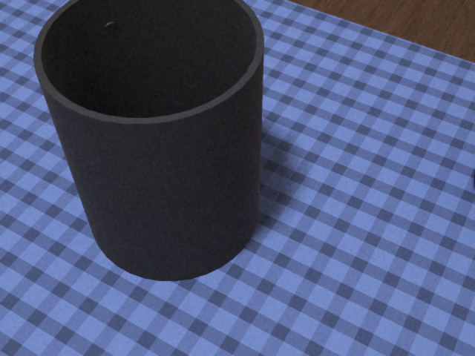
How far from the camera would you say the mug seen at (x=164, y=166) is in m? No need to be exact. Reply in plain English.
0.24 meters, roughly.
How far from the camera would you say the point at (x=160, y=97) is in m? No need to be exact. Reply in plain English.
0.33 meters, roughly.
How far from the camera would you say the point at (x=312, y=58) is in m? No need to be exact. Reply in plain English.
0.41 meters, roughly.
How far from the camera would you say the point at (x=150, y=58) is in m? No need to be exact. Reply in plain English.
0.31 meters, roughly.
